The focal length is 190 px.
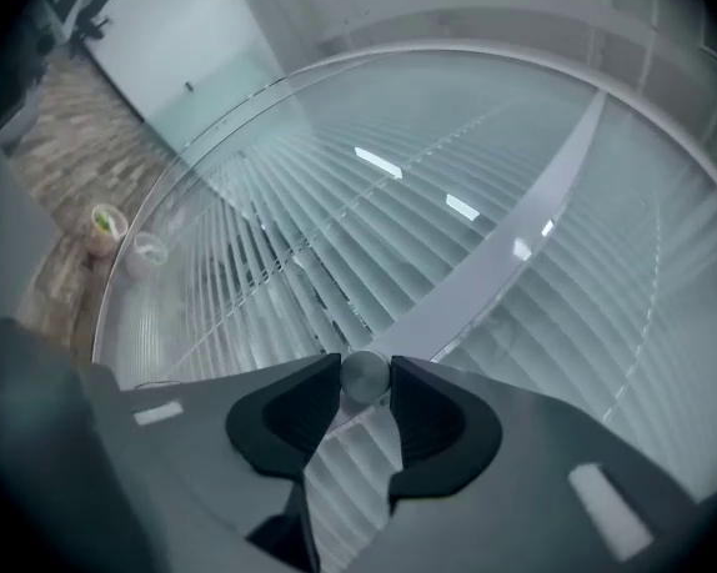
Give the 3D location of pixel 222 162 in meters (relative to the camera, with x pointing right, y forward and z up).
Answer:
(-0.432, 0.450, 0.375)

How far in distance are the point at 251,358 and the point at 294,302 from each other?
3.00 inches

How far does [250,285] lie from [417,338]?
208 mm

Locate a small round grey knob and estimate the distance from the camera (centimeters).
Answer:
[366,376], 10.6 centimeters

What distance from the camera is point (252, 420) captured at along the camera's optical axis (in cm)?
4.9

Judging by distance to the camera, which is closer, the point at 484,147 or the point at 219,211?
the point at 484,147

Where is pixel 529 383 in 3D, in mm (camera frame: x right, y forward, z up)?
(103, 84, -63)

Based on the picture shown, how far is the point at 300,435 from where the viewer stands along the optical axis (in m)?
0.073

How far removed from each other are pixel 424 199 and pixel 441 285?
111 millimetres

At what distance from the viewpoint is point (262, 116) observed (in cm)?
54.0

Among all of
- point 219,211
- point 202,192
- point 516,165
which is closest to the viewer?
point 516,165

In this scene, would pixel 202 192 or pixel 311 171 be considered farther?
pixel 202 192

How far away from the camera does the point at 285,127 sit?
0.399 m

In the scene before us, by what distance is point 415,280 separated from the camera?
14.8 cm

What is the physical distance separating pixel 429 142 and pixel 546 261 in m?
0.217

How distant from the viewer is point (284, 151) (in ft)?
1.096

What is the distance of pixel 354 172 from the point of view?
0.233 m

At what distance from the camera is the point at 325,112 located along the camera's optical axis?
36.1cm
